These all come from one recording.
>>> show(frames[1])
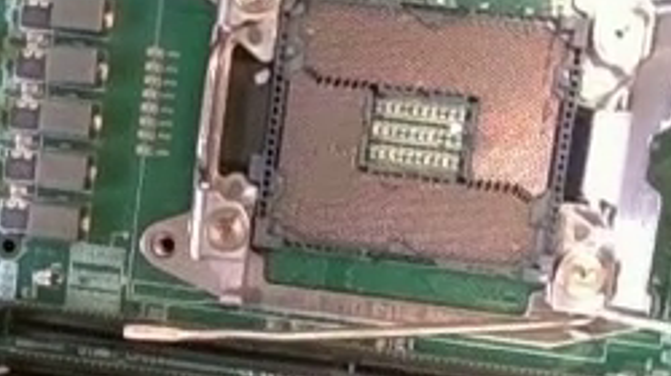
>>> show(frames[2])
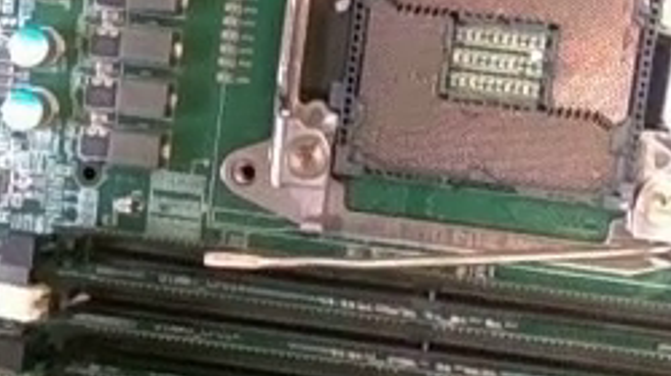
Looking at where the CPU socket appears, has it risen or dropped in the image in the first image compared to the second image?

dropped

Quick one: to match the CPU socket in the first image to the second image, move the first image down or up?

up

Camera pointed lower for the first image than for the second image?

no

